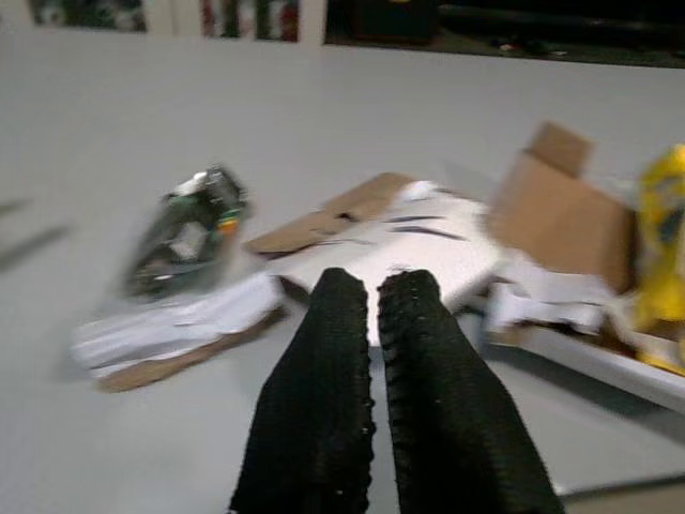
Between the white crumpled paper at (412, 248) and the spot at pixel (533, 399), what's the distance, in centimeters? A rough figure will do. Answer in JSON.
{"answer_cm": 10}
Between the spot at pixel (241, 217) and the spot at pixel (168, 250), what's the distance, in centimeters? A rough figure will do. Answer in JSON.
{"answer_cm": 8}
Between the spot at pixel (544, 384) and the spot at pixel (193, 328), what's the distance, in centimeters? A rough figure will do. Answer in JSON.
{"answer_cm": 18}
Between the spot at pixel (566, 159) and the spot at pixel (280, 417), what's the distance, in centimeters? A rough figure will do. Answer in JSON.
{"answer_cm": 33}
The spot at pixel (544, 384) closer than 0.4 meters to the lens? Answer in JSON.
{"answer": true}
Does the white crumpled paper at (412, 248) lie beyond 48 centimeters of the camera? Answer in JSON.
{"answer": false}
